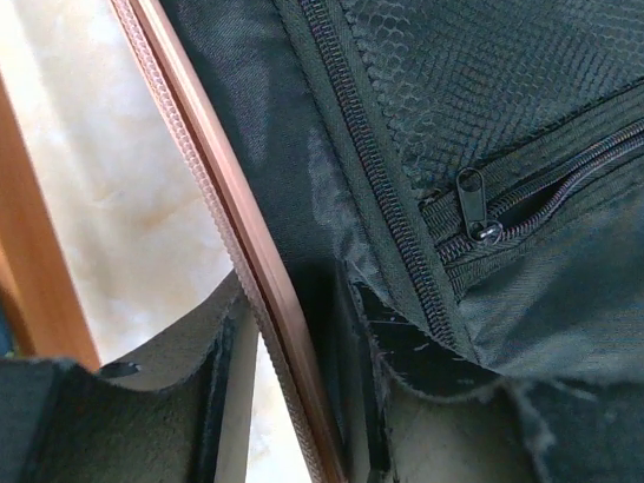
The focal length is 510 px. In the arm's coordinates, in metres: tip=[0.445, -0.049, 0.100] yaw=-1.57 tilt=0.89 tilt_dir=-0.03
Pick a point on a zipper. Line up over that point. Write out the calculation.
Zipper: at (494, 223)
Going straight down, the gripper lands at: (296, 274)
Gap right in the picture ≈ 0.073 m
Gap up in the picture ≈ 0.015 m
Picture right, in the arm's axes = (cos(yaw), sin(yaw)) = (cos(-1.57), sin(-1.57)) = (0.001, -1.000)
Picture up, in the arm's axes = (-sin(yaw), cos(yaw)) = (1.000, 0.001)
Move = gap right × picture right + gap up × picture up = 0.073 × (0.001, -1.000) + 0.015 × (1.000, 0.001) = (0.015, -0.073) m
Goal = tip + move = (0.445, -0.049) + (0.015, -0.073) = (0.460, -0.122) m
Distance to move = √(0.015² + (-0.073)²) = 0.075 m
Already lined up (within 0.02 m)? 0.075 ≥ 0.02, so no
